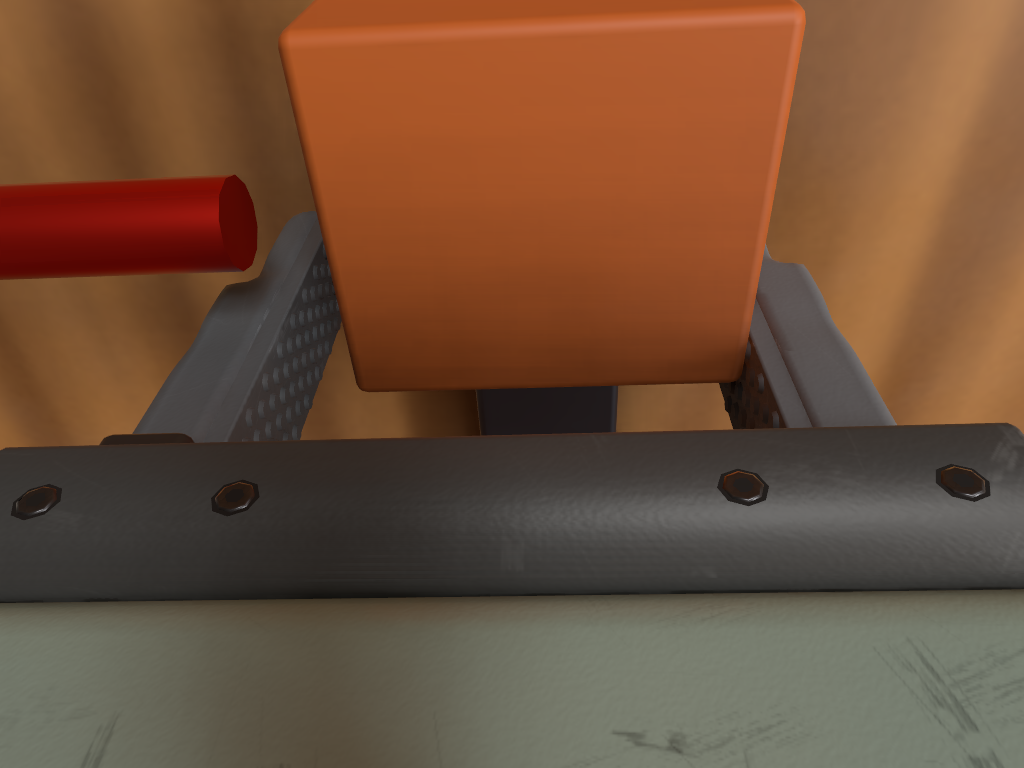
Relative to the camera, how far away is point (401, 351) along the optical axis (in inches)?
4.47

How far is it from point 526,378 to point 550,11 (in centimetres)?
5.2

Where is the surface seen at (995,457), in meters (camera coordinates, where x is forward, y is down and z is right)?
(0.073, 0.007, 0.048)

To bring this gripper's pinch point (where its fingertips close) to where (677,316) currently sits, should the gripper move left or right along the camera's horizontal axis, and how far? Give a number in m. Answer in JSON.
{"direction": "right", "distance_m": 0.024}

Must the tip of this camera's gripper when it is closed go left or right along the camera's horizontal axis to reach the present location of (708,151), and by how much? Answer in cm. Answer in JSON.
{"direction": "right", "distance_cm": 2.4}

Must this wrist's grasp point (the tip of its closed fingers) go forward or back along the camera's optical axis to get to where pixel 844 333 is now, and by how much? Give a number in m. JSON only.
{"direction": "forward", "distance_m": 0.031}

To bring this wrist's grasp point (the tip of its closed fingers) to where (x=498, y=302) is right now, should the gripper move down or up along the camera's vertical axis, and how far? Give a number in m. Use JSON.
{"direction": "down", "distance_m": 0.018}

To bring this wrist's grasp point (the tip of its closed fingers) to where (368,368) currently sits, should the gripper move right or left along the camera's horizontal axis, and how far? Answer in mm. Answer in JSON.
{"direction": "left", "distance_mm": 23}

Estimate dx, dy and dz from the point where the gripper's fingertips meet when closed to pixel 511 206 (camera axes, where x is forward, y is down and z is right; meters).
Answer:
(-0.063, 0.007, -0.001)

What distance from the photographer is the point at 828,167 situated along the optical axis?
0.16 meters

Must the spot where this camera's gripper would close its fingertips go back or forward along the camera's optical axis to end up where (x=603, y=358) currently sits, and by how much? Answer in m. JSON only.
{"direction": "back", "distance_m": 0.047}

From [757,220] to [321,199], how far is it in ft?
0.19

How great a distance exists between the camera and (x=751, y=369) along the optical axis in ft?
0.37

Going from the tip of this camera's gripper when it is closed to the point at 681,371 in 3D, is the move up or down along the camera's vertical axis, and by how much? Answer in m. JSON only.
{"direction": "down", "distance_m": 0.028}

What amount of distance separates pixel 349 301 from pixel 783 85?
0.06 meters

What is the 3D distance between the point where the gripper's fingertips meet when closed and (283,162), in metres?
0.06

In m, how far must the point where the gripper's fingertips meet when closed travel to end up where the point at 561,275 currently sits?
0.06

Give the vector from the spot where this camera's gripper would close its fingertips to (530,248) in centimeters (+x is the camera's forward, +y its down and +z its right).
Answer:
(-5.9, 1.2, 0.2)

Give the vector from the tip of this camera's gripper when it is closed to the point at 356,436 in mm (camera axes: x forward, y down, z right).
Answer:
(57, 46, -47)

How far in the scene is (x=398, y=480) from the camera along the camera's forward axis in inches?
2.95
